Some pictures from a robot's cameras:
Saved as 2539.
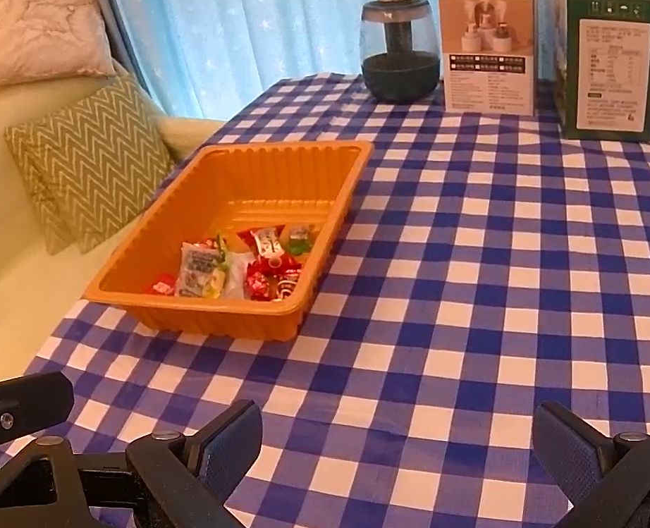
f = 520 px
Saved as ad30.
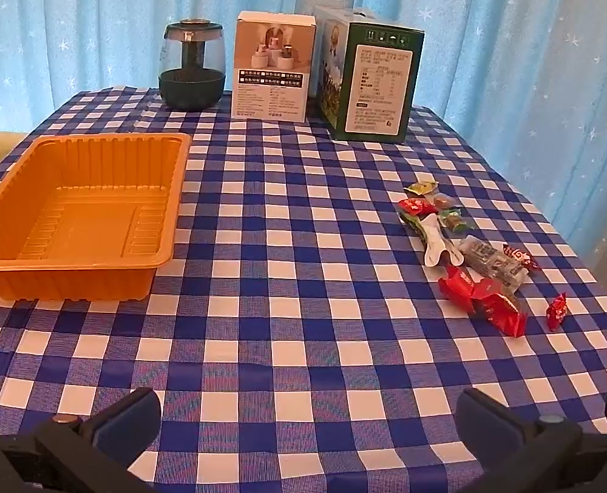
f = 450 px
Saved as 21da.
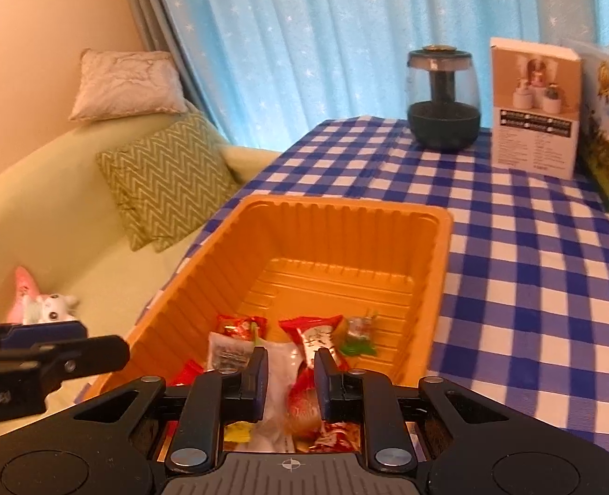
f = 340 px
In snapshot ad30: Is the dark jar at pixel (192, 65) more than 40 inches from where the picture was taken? No.
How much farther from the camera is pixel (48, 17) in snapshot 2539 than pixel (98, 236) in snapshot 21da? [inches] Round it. 8
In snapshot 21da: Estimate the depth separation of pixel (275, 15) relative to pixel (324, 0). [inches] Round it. 5
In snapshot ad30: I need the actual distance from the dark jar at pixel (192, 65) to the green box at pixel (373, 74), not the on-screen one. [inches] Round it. 13
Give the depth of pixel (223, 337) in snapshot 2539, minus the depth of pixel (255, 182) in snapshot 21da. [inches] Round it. -3
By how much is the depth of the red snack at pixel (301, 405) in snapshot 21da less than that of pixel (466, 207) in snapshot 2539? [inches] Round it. 13
